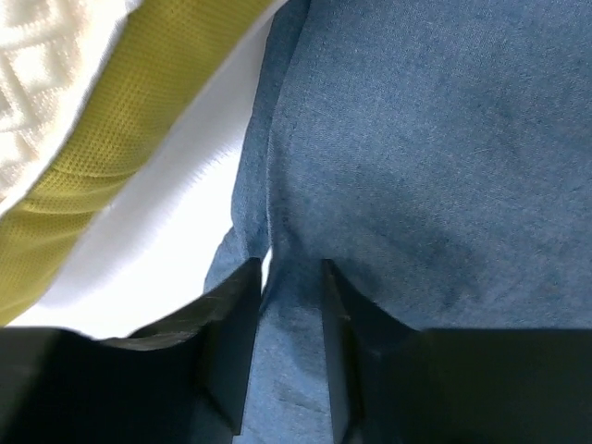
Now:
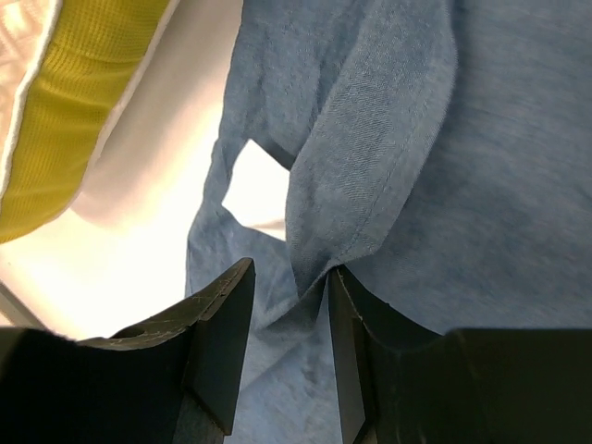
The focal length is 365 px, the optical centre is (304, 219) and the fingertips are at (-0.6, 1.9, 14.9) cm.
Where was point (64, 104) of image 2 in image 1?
[46, 220]
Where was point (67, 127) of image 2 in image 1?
[46, 240]
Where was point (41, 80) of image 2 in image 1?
[24, 204]
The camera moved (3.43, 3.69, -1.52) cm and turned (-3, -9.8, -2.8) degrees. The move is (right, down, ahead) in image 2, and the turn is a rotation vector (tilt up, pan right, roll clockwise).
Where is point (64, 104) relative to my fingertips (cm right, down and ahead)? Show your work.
Same point in image 1: (46, 220)
Lens distortion: small
Without the rotation = (46, 220) rotated by (3, 9.8, 2.8) degrees = (131, 192)
Shift in y = 192 - 104 = 88 px
Pixels from centre = 192 - 219 = -27 px
Depth = (focal length * move down - pixels from centre * move ahead) / shift = (365 * 3.69 - (-27) * (-1.52)) / 88 = (1346.85 - 41.04) / 88 = 1305.81 / 88 = 14.8 cm
Right of the camera ≈ -9.9 cm
Down from the camera ≈ -4.7 cm
Offset = (right, down, depth) - fingertips = (-9.9, -4.7, 14.8) - (-0.6, 1.9, 14.9) = (-9.3, -6.6, -0.1) cm
Between the fingers? no
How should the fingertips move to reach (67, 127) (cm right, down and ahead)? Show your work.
Same point in image 1: (46, 240)
Lens distortion: small
Without the rotation = (46, 240) rotated by (3, 9.8, 2.8) degrees = (130, 210)
Shift in y = 210 - 127 = 83 px
Pixels from centre = 210 - 219 = -9 px
Depth = (focal length * move down - pixels from centre * move ahead) / shift = (365 * 3.69 - (-9) * (-1.52)) / 83 = (1346.85 - 13.68) / 83 = 1333.17 / 83 = 16.1 cm
Right of the camera ≈ -10.6 cm
Down from the camera ≈ -4.1 cm
Offset = (right, down, depth) - fingertips = (-10.6, -4.1, 16.1) - (-0.6, 1.9, 14.9) = (-10.0, -6.0, 1.2) cm
Between the fingers? no
